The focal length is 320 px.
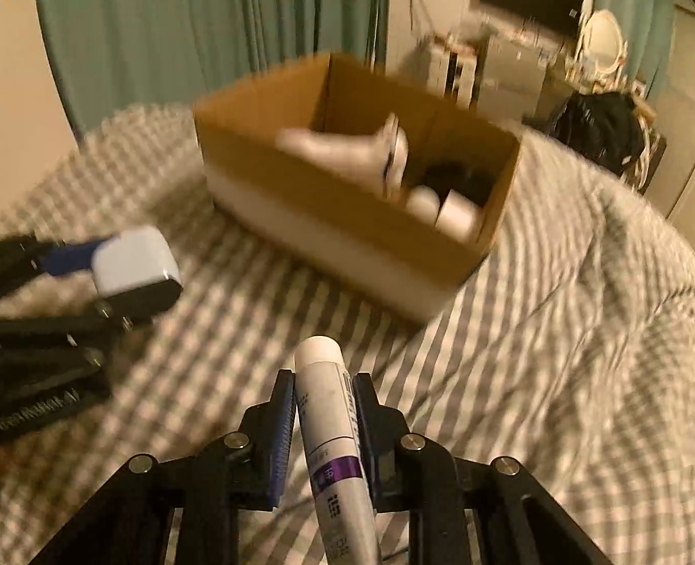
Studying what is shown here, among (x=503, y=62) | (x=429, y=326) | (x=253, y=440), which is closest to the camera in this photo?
(x=253, y=440)

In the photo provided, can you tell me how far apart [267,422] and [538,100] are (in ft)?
7.216

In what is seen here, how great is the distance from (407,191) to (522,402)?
0.229 meters

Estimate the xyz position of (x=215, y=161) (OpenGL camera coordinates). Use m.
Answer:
(-0.102, 0.096, -0.220)

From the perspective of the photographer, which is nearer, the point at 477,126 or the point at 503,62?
the point at 477,126

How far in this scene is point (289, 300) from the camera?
0.239 metres

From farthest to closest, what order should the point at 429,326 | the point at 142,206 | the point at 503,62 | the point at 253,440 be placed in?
the point at 503,62, the point at 142,206, the point at 429,326, the point at 253,440

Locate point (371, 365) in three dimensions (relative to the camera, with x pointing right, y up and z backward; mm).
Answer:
(19, -62, -231)

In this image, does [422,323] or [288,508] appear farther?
[422,323]

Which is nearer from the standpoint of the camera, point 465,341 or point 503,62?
point 465,341

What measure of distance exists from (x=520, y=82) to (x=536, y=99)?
0.517 feet

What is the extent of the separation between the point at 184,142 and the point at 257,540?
1.434 feet

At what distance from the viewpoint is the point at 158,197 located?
10.75 inches

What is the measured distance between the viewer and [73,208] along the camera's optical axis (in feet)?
0.788

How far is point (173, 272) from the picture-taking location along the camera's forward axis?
13.8 cm

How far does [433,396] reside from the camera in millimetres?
209

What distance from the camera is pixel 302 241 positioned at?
9.26 inches

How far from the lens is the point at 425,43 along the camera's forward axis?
1.496m

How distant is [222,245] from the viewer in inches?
10.27

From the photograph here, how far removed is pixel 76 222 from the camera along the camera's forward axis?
0.240 metres

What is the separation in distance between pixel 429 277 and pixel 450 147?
185mm

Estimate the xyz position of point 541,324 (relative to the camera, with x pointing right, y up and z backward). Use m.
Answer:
(0.165, -0.033, -0.230)

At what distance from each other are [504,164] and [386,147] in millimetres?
130
